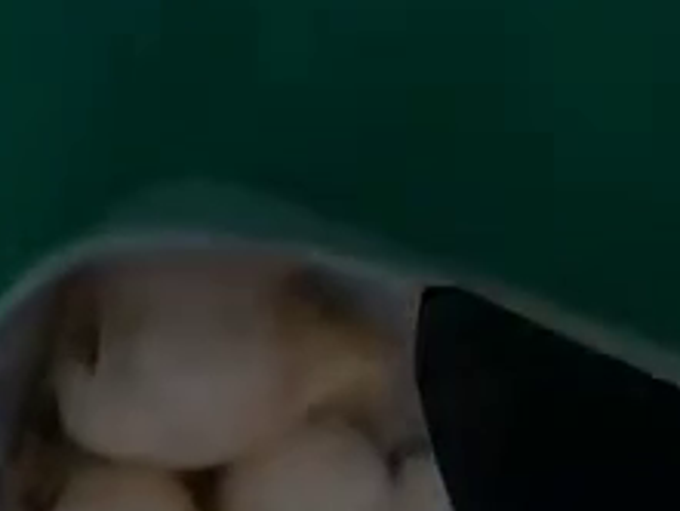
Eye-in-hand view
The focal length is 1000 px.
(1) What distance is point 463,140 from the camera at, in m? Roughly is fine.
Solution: 0.22 m
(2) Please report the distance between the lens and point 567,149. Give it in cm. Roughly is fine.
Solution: 22 cm
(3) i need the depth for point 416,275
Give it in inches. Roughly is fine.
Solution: 9 in
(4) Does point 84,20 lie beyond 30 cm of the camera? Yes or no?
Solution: no
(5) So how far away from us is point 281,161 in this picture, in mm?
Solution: 209 mm
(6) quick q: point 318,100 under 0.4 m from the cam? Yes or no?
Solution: yes
